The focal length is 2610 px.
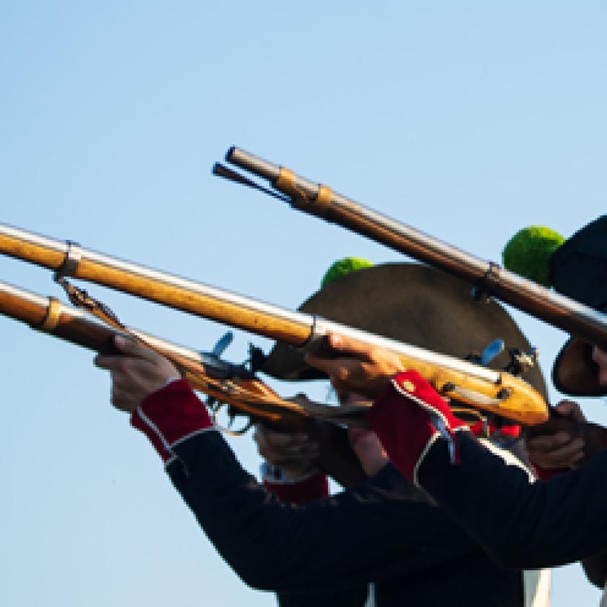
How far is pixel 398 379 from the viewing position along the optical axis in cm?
941

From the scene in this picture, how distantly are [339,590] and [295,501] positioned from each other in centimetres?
241

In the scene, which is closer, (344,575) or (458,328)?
(344,575)

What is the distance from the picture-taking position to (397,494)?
1045cm

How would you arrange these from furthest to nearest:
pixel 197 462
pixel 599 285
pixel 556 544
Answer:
pixel 599 285 → pixel 197 462 → pixel 556 544

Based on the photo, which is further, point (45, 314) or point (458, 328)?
point (458, 328)

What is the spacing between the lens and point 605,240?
12.2m

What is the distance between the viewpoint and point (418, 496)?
34.4 feet

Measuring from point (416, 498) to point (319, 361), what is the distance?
0.73 meters

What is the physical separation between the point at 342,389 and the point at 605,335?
1.56 meters

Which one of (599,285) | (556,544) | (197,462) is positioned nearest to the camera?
(556,544)

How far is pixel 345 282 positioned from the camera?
12789 mm

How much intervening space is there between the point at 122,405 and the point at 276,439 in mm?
1992

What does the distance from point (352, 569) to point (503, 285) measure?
2358 mm

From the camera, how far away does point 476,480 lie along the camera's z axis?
28.2ft

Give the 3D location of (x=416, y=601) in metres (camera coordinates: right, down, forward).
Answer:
(0.45, 1.19, 10.43)

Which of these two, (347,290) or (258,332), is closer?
(258,332)

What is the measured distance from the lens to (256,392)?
11141 millimetres

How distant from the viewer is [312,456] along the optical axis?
1216 centimetres

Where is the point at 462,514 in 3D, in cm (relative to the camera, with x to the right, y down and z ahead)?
(52, 70, 862)

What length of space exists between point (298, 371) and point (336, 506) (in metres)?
2.62

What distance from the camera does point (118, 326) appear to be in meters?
10.2

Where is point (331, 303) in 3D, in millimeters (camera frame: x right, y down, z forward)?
(136, 2, 12734)
